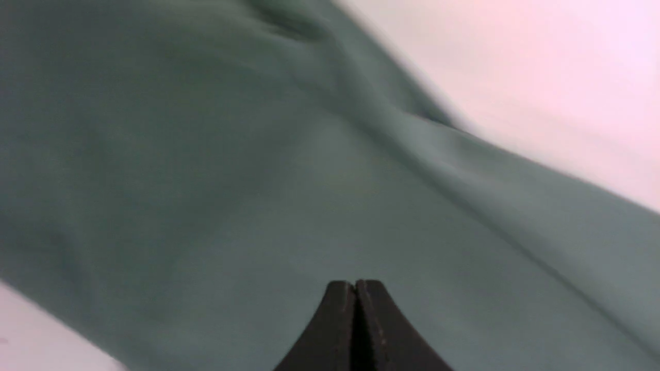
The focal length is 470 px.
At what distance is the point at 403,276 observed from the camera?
214 mm

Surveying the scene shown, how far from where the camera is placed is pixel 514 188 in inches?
7.87

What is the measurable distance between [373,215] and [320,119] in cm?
5.6

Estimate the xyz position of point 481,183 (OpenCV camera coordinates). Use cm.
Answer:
(6.2, -0.5, 20.5)

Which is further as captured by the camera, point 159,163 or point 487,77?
point 159,163

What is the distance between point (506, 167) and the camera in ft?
0.664

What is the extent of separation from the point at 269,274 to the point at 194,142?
0.277 feet

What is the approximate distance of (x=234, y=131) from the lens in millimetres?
253

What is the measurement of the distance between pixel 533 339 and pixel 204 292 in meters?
0.161

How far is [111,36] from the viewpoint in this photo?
26.9 cm

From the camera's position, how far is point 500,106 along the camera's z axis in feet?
0.679

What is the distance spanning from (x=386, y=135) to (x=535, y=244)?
82mm

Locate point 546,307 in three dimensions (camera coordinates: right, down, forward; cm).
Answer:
(8.4, 4.6, 19.1)

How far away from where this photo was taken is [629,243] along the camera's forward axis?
0.181 metres

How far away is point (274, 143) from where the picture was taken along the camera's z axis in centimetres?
24.6

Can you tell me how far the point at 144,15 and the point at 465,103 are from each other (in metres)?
0.185

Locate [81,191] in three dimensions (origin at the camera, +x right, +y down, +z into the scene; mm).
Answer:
(-147, -1, 267)

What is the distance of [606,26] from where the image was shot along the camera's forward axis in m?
0.194

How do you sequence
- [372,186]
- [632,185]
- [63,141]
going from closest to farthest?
[632,185]
[372,186]
[63,141]

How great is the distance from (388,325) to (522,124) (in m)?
0.143

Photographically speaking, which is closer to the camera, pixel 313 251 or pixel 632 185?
pixel 632 185

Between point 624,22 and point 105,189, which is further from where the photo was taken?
point 105,189

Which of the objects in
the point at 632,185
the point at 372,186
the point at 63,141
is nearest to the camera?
the point at 632,185
